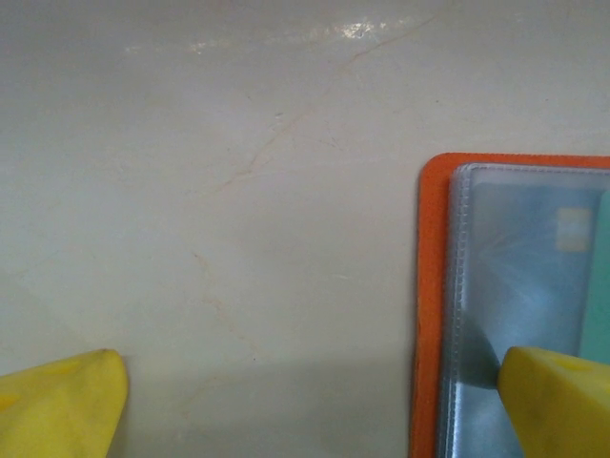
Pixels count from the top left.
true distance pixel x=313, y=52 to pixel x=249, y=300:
0.067 meters.
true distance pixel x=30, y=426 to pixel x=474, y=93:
0.122 meters.
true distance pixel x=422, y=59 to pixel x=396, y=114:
0.017 meters.
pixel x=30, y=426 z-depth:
0.066 meters.
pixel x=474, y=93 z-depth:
0.099 meters.
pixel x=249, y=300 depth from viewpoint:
0.097 meters.
